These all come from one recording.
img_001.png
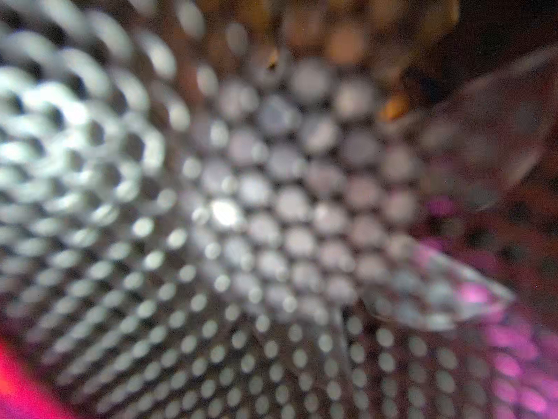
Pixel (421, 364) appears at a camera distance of 6.3 cm.
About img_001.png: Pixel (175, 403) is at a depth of 8.3 cm.
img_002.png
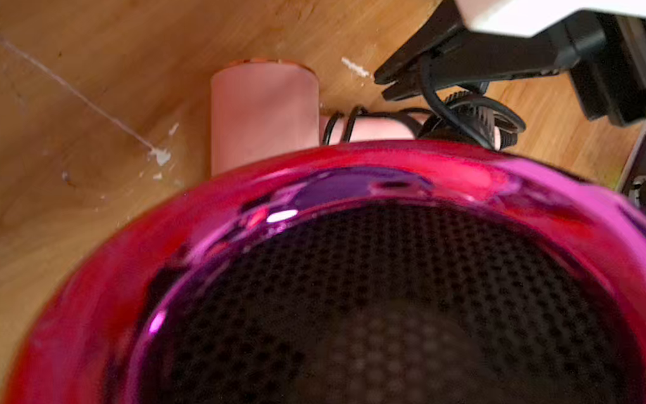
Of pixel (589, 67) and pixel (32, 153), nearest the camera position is pixel (589, 67).
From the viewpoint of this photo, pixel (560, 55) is 12.5 cm away.
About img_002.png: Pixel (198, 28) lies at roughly 35.3 cm from the camera.
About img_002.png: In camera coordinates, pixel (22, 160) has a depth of 31.3 cm.
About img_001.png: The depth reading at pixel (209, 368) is 7.3 cm.
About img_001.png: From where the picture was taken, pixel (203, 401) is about 7.4 cm away.
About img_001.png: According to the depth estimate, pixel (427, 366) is 6.4 cm from the camera.
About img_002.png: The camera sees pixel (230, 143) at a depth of 28.5 cm.
